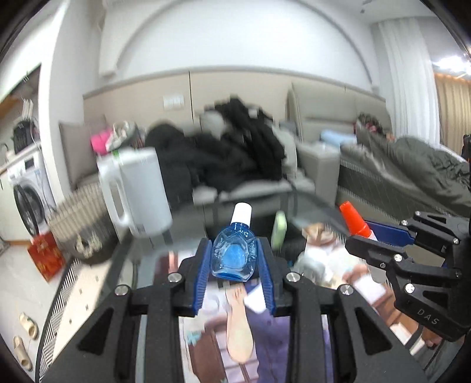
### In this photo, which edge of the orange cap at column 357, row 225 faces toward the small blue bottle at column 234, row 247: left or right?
Left

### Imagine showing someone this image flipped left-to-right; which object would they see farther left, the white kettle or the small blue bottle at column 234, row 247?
The small blue bottle

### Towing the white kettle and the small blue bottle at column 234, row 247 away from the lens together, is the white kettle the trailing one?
No

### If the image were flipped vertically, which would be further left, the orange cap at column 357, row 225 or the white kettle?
The white kettle

